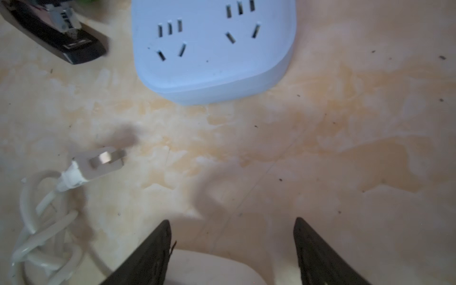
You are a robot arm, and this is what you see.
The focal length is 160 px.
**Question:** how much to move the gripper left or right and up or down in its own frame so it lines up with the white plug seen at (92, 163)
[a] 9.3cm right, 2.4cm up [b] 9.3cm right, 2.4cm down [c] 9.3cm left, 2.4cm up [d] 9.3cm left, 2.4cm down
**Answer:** [c] 9.3cm left, 2.4cm up

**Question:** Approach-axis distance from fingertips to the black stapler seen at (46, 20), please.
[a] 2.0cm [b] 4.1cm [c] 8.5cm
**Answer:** [c] 8.5cm

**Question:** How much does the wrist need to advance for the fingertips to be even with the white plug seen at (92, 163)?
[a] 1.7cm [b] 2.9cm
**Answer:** [b] 2.9cm

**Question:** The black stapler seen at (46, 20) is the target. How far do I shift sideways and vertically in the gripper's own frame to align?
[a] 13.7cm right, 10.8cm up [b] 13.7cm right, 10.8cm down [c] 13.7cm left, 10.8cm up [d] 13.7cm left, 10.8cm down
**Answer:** [c] 13.7cm left, 10.8cm up

